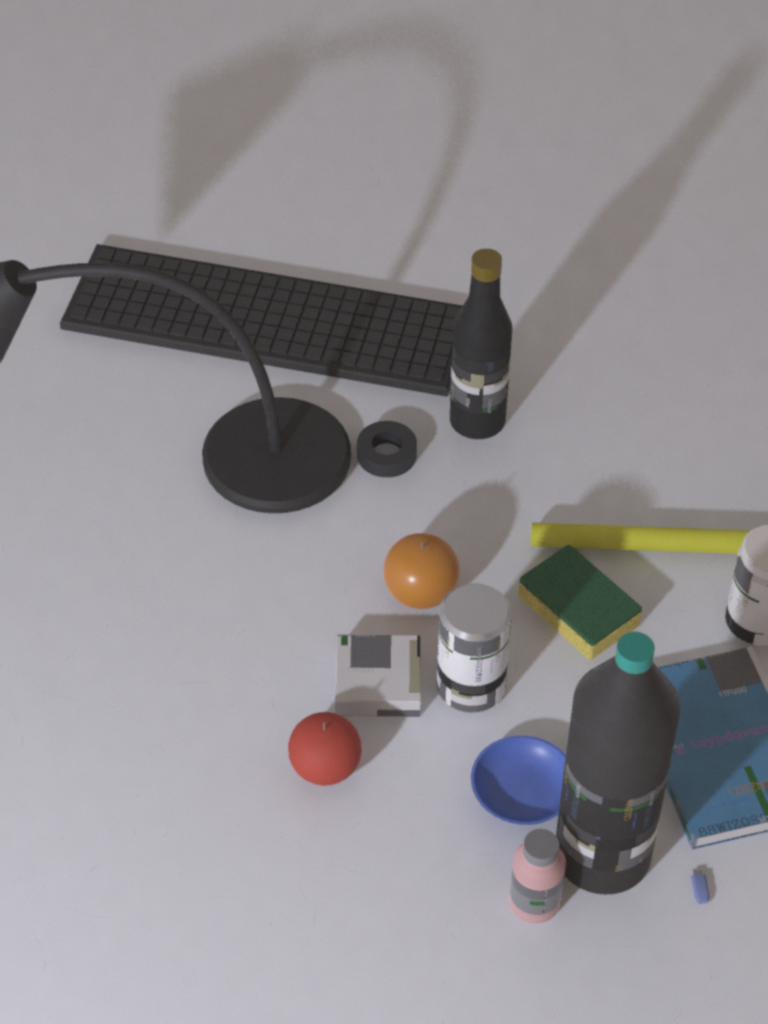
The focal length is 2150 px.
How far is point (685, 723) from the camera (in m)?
2.009
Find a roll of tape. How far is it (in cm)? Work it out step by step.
Pixel: (386, 461)
Opposite edges: (357, 449), (416, 449)
Size in pixels = 416 - 357 = 59 px
Real size: about 6.1 cm
Distance from the camera = focal length * real size / size in pixels = 2150 * 6.1 / 59 = 222.3 cm
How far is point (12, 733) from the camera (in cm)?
202.0
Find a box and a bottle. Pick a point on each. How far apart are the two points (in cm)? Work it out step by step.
Box: pixel (378, 675), depth: about 203.4 cm
Bottle: pixel (616, 768), depth: about 175.8 cm
Offset in the image plane: about 20.3 cm
Depth offset = 203.4 - 175.8 = 27.6 cm
Total distance = sqrt(offset in the image plane^2 + depth offset^2) = sqrt(20.3^2 + 27.6^2) = 34.3 cm
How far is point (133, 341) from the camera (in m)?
2.347
